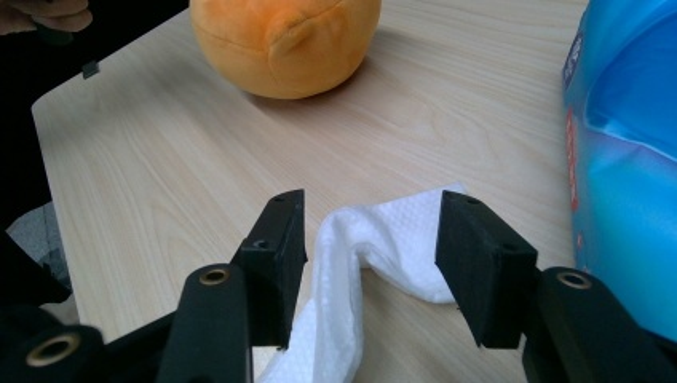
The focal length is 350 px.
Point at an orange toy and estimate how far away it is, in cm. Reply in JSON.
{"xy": [285, 47], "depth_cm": 21.4}
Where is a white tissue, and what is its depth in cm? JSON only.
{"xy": [379, 236], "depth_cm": 17.1}
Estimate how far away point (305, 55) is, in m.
0.223
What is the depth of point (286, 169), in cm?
23.8
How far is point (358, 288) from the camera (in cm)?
14.7
